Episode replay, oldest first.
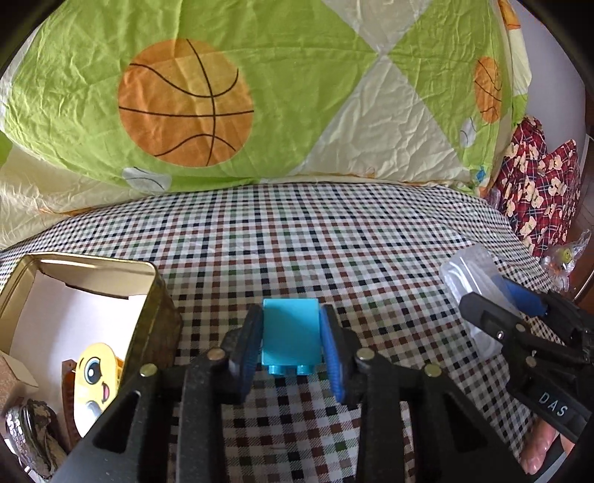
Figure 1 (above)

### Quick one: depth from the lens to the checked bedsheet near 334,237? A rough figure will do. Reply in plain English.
In camera coordinates, the checked bedsheet near 334,237 has a depth of 23 cm.

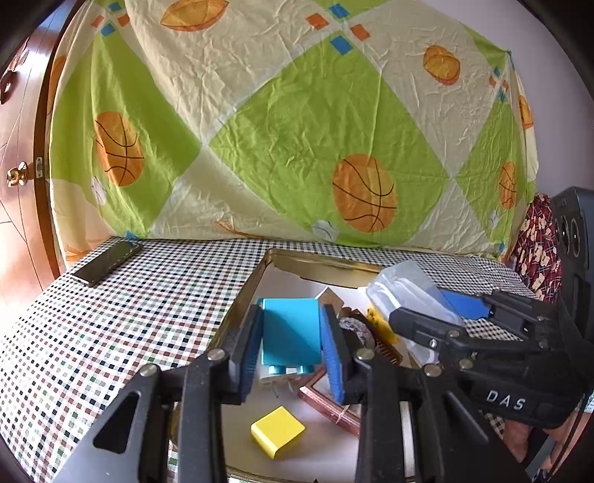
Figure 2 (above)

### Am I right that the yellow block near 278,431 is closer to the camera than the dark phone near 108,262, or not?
Yes.

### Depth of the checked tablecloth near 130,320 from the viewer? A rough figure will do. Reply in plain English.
From the viewpoint of this photo, the checked tablecloth near 130,320 is 22 cm away.

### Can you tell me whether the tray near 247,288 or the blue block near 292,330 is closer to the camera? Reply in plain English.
When the tray near 247,288 and the blue block near 292,330 are compared by distance to the camera, the closer is the blue block.

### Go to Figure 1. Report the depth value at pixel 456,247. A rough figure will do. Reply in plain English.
In camera coordinates, pixel 456,247 has a depth of 24 cm.

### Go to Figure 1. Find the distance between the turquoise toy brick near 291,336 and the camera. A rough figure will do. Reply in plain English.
The depth of the turquoise toy brick near 291,336 is 11 cm.

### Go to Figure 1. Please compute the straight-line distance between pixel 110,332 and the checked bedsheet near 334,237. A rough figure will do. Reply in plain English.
From pixel 110,332 to the checked bedsheet near 334,237 it is 22 cm.

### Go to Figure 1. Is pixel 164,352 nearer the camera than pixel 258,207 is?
Yes.

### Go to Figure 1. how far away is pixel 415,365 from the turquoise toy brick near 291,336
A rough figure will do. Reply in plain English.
From the turquoise toy brick near 291,336 to pixel 415,365 it is 10 cm.

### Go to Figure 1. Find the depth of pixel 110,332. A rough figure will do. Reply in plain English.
Pixel 110,332 appears at a camera distance of 12 cm.

